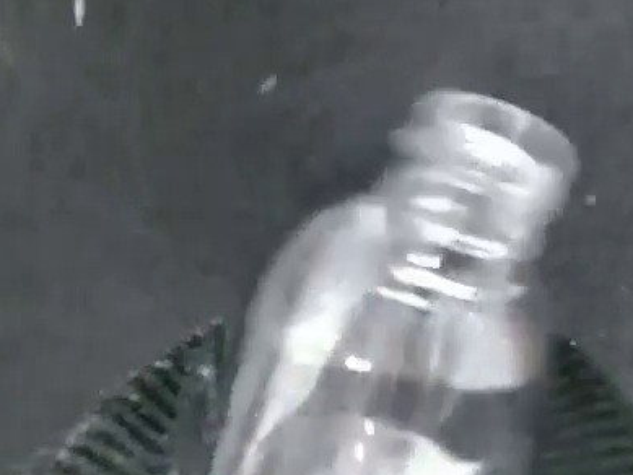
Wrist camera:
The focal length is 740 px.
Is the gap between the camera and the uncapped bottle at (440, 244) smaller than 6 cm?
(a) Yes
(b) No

b

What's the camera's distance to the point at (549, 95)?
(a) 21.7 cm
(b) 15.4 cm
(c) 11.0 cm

c

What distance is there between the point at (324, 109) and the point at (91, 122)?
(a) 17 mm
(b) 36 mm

b

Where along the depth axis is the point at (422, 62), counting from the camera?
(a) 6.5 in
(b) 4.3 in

b

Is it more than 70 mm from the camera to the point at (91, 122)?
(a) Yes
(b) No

a

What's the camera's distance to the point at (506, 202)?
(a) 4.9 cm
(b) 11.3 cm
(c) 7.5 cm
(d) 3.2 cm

b

